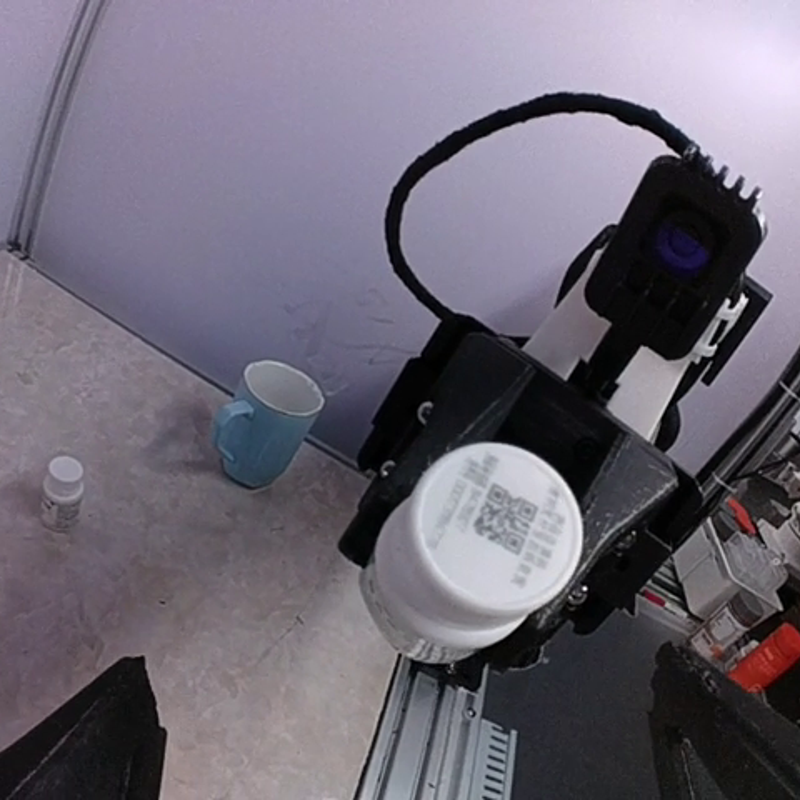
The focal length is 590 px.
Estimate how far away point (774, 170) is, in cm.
53.2
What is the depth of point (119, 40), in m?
0.619
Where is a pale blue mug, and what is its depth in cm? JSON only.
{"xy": [259, 432], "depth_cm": 53.5}
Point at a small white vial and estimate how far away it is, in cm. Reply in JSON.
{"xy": [64, 484], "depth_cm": 40.4}
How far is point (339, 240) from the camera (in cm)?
67.8
